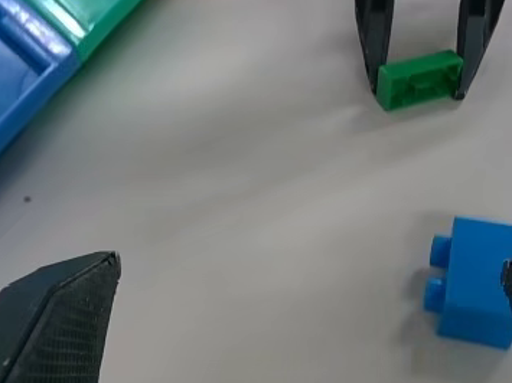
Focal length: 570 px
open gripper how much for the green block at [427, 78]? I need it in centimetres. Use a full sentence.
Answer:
The breadth of the green block at [427, 78] is about 1.7 cm.
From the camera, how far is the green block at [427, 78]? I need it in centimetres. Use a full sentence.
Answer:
The range from the camera to the green block at [427, 78] is 22.0 cm.
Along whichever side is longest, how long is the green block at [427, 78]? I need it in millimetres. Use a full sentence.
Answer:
The physical length of the green block at [427, 78] comes to roughly 33 mm.
